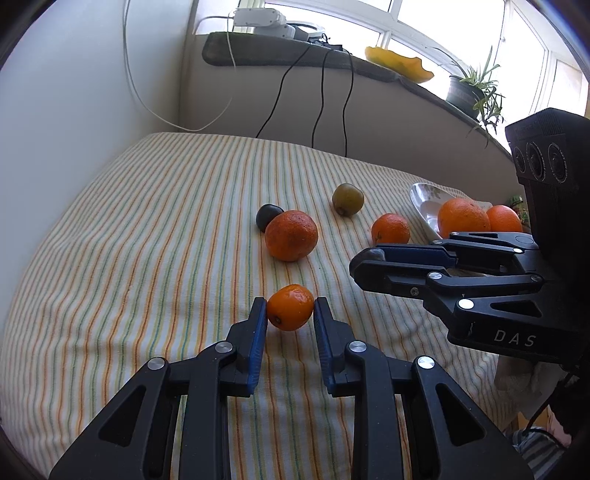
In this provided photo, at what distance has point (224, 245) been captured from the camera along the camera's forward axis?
16.5cm

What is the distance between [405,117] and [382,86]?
10.0cm

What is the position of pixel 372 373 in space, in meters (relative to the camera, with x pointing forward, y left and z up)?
(0.061, -0.027, -0.042)

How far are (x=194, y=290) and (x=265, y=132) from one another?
16.31 inches

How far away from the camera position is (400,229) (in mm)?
180

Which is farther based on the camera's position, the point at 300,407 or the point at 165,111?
the point at 165,111

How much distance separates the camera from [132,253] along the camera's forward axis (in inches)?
5.40

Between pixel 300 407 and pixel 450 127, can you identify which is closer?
pixel 300 407

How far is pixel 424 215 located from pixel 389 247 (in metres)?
0.156

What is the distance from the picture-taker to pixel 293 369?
108 millimetres

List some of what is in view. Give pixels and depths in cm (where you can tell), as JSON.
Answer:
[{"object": "ledge", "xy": [292, 57], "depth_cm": 33.8}, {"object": "striped cloth", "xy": [147, 229], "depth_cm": 15.9}, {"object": "potted plant", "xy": [475, 92]}, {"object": "small mandarin", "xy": [290, 307], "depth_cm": 10.8}, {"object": "yellow dish", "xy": [398, 63]}]

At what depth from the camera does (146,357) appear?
9.2 cm

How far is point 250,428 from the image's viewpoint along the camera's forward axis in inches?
3.23

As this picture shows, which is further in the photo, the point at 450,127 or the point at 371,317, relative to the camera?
the point at 450,127

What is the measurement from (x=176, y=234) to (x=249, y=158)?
15.6 centimetres

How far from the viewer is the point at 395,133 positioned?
1.522 feet

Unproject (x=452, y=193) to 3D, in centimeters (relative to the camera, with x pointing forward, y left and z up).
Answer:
(37.6, -33.9, 10.7)

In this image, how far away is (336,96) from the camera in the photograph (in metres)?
0.396
